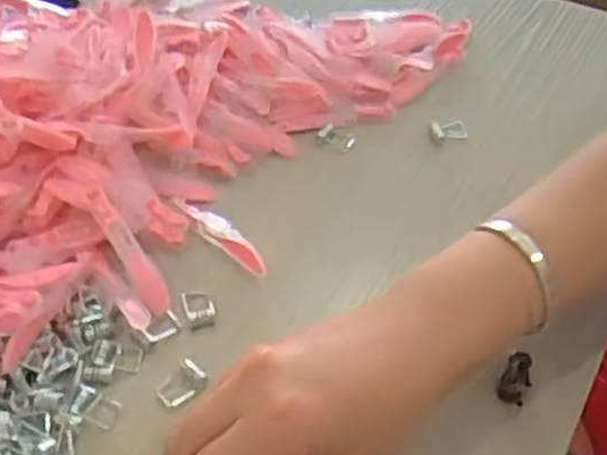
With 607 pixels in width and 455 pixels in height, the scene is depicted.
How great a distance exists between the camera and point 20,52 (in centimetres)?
47.3

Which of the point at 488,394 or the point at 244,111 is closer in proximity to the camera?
the point at 488,394

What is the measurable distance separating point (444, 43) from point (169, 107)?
0.194 metres

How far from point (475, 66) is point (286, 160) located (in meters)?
0.153

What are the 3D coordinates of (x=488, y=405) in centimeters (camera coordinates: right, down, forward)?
(8.8, 8.5, 37.8)

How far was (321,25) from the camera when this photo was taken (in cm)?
56.7

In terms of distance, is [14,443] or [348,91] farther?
[348,91]

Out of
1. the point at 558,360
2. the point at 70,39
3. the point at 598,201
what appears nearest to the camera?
the point at 598,201

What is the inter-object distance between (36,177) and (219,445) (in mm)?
222

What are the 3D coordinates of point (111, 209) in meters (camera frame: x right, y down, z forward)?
(-0.101, -0.010, 0.429)

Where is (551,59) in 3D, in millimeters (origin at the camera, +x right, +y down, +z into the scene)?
(175, -118, 554)

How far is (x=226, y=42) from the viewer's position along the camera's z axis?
54.4cm

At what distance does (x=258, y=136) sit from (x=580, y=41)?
0.816 ft

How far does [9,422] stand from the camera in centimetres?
36.3

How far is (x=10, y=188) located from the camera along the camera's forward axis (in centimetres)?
41.8

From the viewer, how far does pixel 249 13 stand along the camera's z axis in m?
0.587

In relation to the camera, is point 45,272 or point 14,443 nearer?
point 14,443

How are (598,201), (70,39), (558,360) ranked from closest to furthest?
(598,201) → (558,360) → (70,39)

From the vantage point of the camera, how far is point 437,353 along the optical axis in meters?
0.318

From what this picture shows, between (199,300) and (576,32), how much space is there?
0.348m

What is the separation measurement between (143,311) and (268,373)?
0.130m

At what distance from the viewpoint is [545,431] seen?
14.42 inches

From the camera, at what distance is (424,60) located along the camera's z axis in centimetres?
53.3
